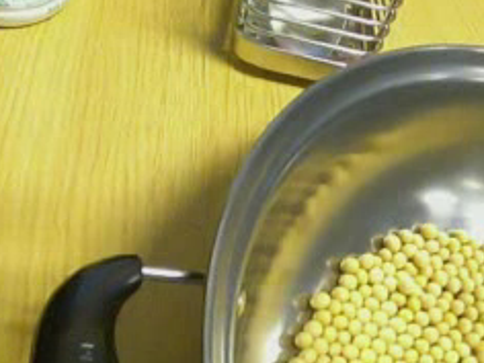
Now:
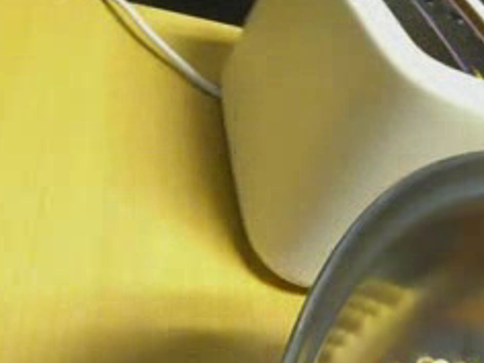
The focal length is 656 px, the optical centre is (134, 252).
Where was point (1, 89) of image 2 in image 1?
out of view
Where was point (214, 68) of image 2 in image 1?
out of view
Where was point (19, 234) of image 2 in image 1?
out of view
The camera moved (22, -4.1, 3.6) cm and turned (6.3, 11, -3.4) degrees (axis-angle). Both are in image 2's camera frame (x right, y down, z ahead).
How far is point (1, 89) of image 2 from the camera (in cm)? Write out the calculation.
Match in image 1: out of view, so can't triangulate
Depth by eye: about 43.0 cm
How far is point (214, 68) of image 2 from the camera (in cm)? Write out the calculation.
Match in image 1: out of view, so can't triangulate
Depth by eye: about 50.7 cm
